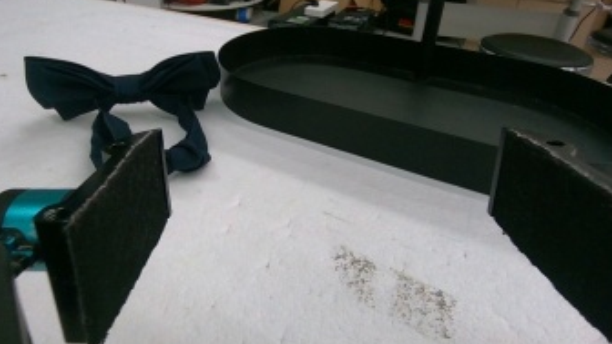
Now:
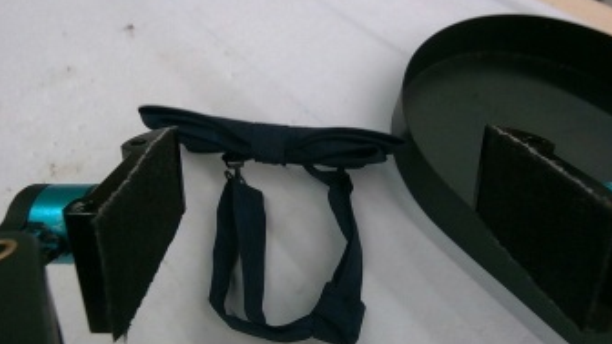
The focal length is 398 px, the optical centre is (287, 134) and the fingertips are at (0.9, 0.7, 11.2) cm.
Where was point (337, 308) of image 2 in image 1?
[188, 143]
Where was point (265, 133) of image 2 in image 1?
[124, 80]
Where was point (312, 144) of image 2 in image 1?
[158, 73]
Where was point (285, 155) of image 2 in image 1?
[140, 90]
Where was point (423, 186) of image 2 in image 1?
[247, 104]
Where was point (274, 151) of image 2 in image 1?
[132, 89]
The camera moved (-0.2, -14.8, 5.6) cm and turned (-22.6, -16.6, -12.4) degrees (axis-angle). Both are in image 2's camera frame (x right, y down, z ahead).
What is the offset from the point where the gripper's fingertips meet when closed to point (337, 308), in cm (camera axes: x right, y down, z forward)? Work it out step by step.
Match in image 1: (188, 143)
Lens distortion: small
With the camera's turn undone = (188, 143) rotated by (22.6, 16.6, 12.4) degrees = (321, -29)
Disparity in y = -29 − 308 = -337 px
Pixels from centre = -29 − 134 = -163 px
Depth = (focal length × move down − pixels from centre × move ahead) ÷ disparity = (398 × (-14.8) − (-163) × 5.6) ÷ (-337) = (-5890.4 − (-912.8)) ÷ (-337) = -4977.6 ÷ (-337) = 14.8 cm
Right of the camera = (x − centre x) × depth ÷ focal length = (337 − 287) × 14.8 ÷ 398 = 1.9 cm
Down from the camera = (y − centre y) × depth ÷ focal length = (308 − 134) × 14.8 ÷ 398 = 6.5 cm
Offset = (right, down, depth) − fingertips = (1.9, 6.5, 14.8) − (0.9, 0.7, 11.2) = (1.0, 5.8, 3.6) cm
Between the fingers? no
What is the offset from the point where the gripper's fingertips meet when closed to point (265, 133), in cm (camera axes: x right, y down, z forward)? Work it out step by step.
Match in image 1: (124, 80)
Lens distortion: small
With the camera's turn undone = (124, 80) rotated by (22.6, 16.6, 12.4) degrees = (268, -114)
Disparity in y = -114 − 133 = -247 px
Pixels from centre = -114 − 134 = -248 px
Depth = (focal length × move down − pixels from centre × move ahead) ÷ disparity = (398 × (-14.8) − (-248) × 5.6) ÷ (-247) = (-5890.4 − (-1388.8)) ÷ (-247) = -4501.6 ÷ (-247) = 18.2 cm
Right of the camera = (x − centre x) × depth ÷ focal length = (265 − 287) × 18.2 ÷ 398 = -1.0 cm
Down from the camera = (y − centre y) × depth ÷ focal length = (133 − 134) × 18.2 ÷ 398 = 0.0 cm
Offset = (right, down, depth) − fingertips = (-1.0, 0.0, 18.2) − (0.9, 0.7, 11.2) = (-1.9, -0.7, 7.0) cm
Between the fingers? no
